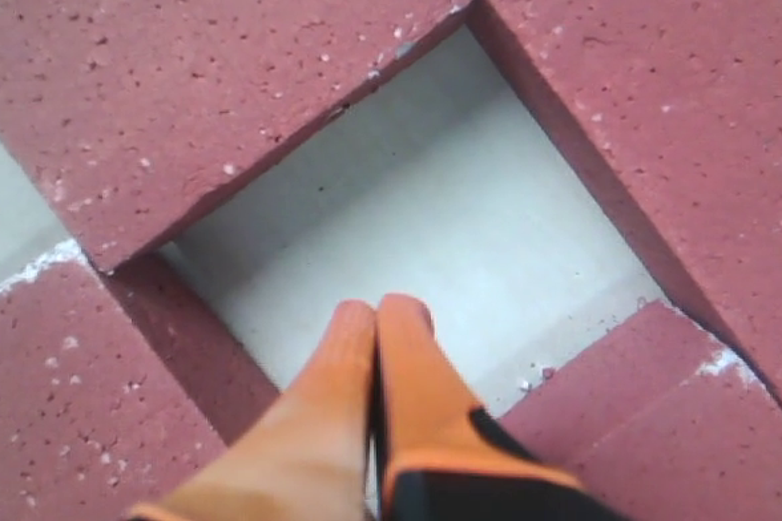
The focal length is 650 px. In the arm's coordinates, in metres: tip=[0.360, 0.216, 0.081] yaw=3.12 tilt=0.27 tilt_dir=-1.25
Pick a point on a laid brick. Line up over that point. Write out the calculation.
Laid brick: pixel (657, 415)
Where the gripper would land: (404, 242)
Error right in the picture ~ 0.067 m
Error up in the picture ~ -0.032 m
Picture right, in the arm's axes = (cos(yaw), sin(yaw)) = (cos(3.12), sin(3.12)) = (-1.000, 0.022)
Picture up, in the arm's axes = (-sin(yaw), cos(yaw)) = (-0.022, -1.000)
Move = error right * picture right + error up * picture up = 0.067 * (-1.000, 0.022) + (-0.032) * (-0.022, -1.000) = (-0.066, 0.033) m
Target = tip + move = (0.360, 0.216) + (-0.066, 0.033) = (0.294, 0.249) m
Distance to move = sqrt((-0.066)**2 + 0.033**2) = 0.074 m
Already lined up (within 0.02 m)? 0.074 >= 0.02, so no
